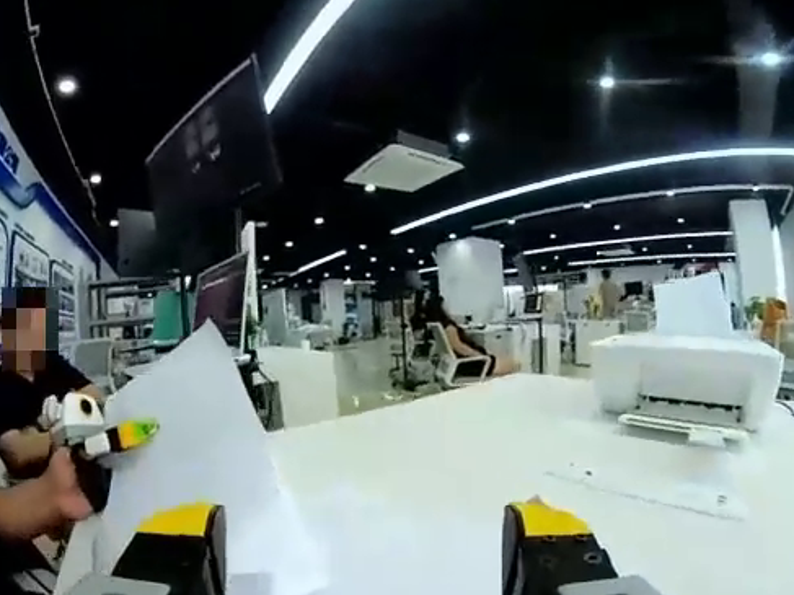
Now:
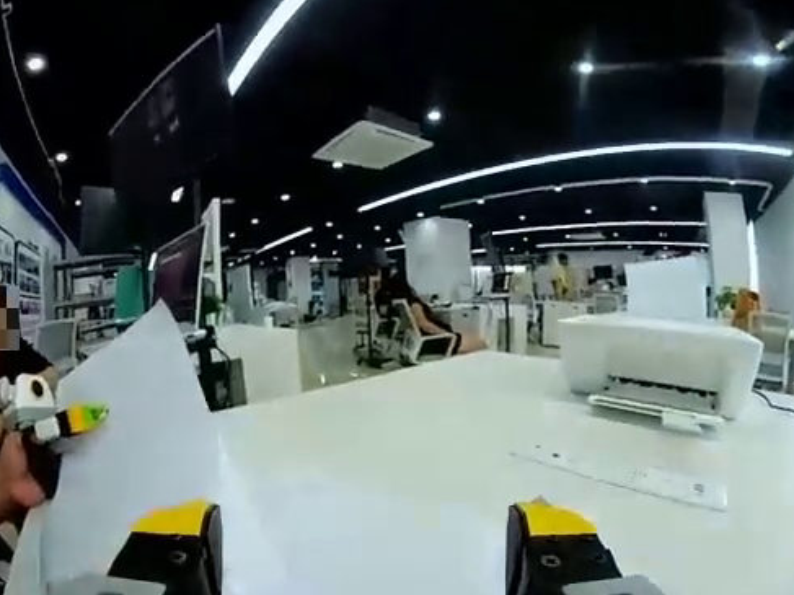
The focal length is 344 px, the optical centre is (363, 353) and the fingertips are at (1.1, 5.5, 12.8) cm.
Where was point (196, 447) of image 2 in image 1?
[246, 464]
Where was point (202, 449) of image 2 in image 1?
[252, 465]
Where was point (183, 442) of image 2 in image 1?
[234, 459]
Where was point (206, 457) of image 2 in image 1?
[255, 473]
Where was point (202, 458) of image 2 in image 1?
[252, 475]
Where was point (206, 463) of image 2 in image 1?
[255, 480]
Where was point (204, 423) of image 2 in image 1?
[256, 441]
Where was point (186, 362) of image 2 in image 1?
[239, 384]
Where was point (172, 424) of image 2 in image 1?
[222, 441]
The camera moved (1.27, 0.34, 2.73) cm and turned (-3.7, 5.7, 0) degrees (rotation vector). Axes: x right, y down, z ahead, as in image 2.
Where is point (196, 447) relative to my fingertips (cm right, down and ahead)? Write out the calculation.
Match in image 1: (246, 464)
Lens distortion: too large to triangulate
Depth ≈ 28.4 cm
Right of the camera ≈ -15.5 cm
Down from the camera ≈ 8.8 cm
From the fingertips = (right, down, depth) − fingertips = (-15.5, 8.8, 28.4) − (1.1, 5.5, 12.8) = (-16.6, 3.3, 15.6) cm
Between the fingers? no
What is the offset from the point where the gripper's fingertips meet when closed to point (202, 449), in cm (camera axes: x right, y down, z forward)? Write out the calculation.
Match in image 1: (252, 465)
Lens distortion: too large to triangulate
Depth ≈ 28.4 cm
Right of the camera ≈ -14.8 cm
Down from the camera ≈ 8.9 cm
From the fingertips = (right, down, depth) − fingertips = (-14.8, 8.9, 28.4) − (1.1, 5.5, 12.8) = (-15.9, 3.4, 15.6) cm
Between the fingers? no
